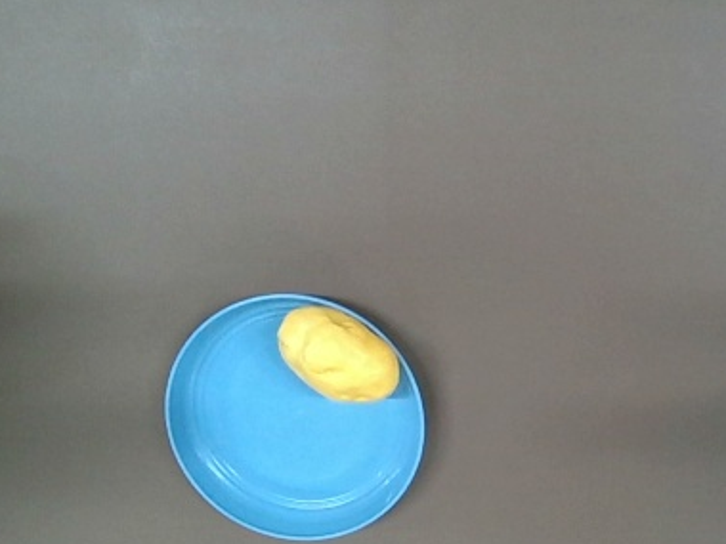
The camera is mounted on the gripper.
(1) Looking at this photo, what's the depth of the spot at (x=20, y=126)? No need to be exact.
Solution: ~0.58 m
(2) Estimate depth: the spot at (x=209, y=249). No need to be exact.
Solution: ~0.57 m
(3) Determine whether the spot at (x=518, y=319) is located at a distance greater than 0.4 m from the camera. (yes/no)
Solution: yes
(4) Range to the spot at (x=562, y=334)? No need to be exact.
Solution: ~0.53 m
(5) Which of the spot at (x=304, y=331) and the spot at (x=44, y=268) is at the greater distance from the camera?
Solution: the spot at (x=44, y=268)
(6) What's the camera's distance to the spot at (x=635, y=268)? No need to be exact.
Solution: ~0.52 m
